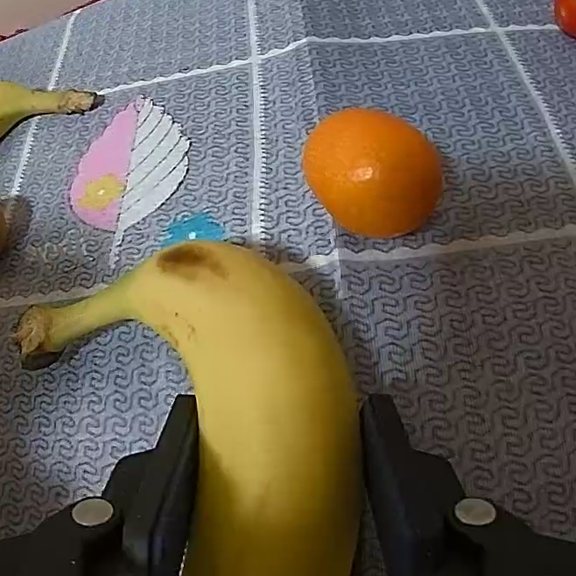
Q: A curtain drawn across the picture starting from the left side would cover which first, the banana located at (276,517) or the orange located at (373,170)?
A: The banana
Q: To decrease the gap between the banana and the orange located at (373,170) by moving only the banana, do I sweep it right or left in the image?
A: Right
